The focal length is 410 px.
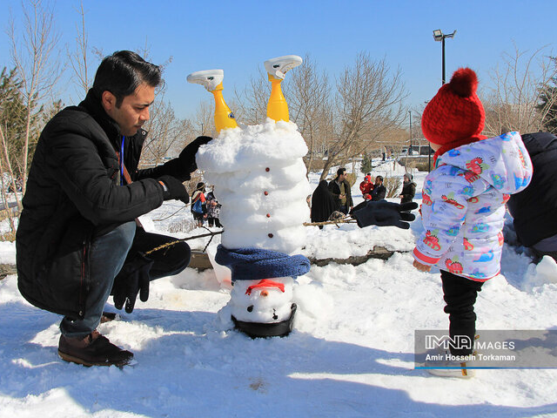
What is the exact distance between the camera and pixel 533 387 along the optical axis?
6.14 ft

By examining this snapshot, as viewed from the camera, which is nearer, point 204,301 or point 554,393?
point 554,393

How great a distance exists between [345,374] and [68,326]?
1437 millimetres

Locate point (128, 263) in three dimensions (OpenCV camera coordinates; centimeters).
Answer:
(-84, 31, 232)

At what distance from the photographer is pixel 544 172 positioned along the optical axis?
269cm

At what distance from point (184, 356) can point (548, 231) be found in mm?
2436

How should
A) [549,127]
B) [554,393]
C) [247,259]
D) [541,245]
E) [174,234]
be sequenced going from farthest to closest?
[549,127], [174,234], [541,245], [247,259], [554,393]

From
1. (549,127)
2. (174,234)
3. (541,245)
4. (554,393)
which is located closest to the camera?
(554,393)

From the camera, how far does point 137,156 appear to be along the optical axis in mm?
2674

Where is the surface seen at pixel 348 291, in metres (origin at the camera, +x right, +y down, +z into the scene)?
(0.56, 0.65, 3.25)

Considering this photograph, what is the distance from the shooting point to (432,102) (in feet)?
7.19

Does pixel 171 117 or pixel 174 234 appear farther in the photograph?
pixel 171 117

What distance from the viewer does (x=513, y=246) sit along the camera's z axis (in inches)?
157

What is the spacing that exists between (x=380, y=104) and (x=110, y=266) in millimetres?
12681

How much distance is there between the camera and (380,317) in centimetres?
266

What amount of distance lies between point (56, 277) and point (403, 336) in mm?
1913

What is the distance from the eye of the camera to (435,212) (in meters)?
1.99

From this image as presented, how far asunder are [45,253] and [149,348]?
776mm

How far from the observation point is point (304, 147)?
7.76 feet

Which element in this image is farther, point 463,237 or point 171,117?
point 171,117

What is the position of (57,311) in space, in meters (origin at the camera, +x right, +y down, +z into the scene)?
(-1.09, 0.50, 2.05)

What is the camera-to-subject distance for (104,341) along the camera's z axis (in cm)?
216

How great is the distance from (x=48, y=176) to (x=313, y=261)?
2.34 meters
